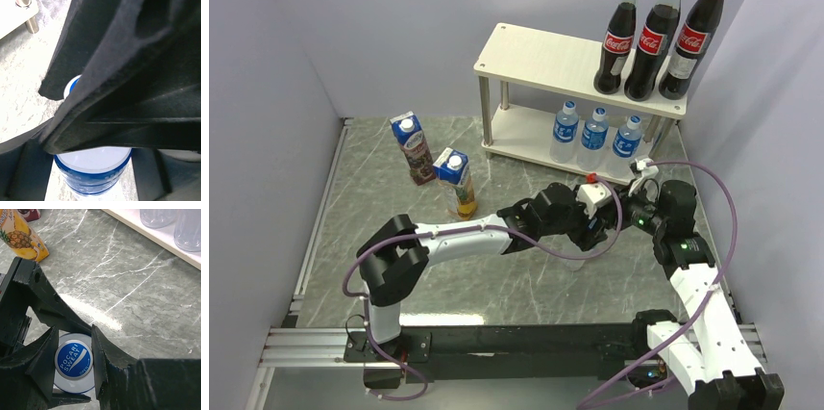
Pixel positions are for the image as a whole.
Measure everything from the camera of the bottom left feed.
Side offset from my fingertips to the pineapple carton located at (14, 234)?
left: 14.7 cm
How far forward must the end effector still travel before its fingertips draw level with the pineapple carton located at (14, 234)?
approx. 28.6 cm
